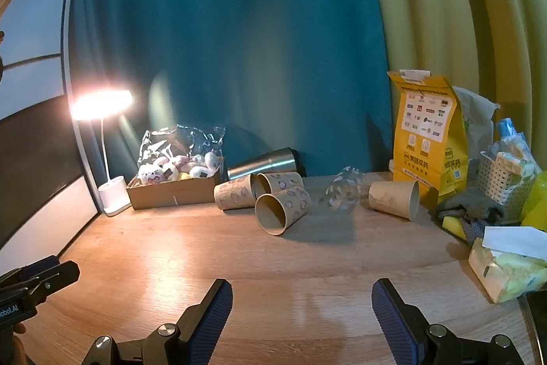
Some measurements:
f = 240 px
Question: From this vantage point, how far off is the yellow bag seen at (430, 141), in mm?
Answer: approximately 382 mm

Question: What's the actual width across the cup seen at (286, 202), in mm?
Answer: approximately 61 mm

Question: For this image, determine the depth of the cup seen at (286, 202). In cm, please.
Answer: approximately 39.1 cm

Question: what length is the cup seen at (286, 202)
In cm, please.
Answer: approximately 10.0 cm

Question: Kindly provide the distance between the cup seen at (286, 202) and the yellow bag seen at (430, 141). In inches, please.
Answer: approximately 11.1 in

